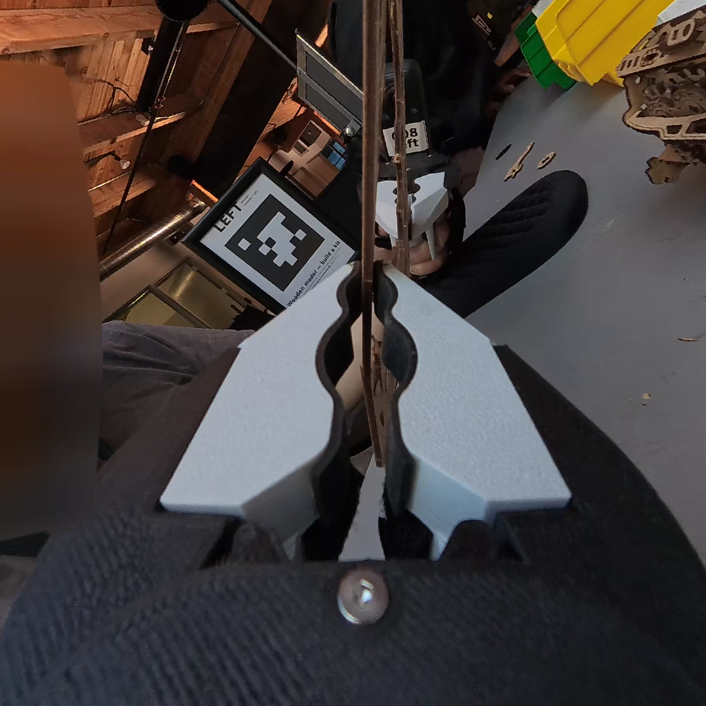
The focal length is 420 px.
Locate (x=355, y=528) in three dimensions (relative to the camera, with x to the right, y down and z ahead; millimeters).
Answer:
(3, 113, 298)

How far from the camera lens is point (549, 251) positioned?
0.297m

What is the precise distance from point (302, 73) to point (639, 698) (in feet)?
3.067

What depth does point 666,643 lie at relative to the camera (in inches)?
2.06

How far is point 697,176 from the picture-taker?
0.215 meters

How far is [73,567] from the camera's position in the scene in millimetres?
62

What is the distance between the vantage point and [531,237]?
0.304 m

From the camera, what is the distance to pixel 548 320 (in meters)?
0.255

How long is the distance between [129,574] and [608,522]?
0.066 metres

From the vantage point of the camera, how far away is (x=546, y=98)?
70.5cm

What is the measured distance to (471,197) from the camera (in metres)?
0.648

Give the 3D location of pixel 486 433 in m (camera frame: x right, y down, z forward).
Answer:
(0.024, 0.014, 0.076)

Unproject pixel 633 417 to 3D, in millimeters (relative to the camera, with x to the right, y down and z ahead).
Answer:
(110, 24, 165)

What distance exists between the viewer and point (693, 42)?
140 millimetres
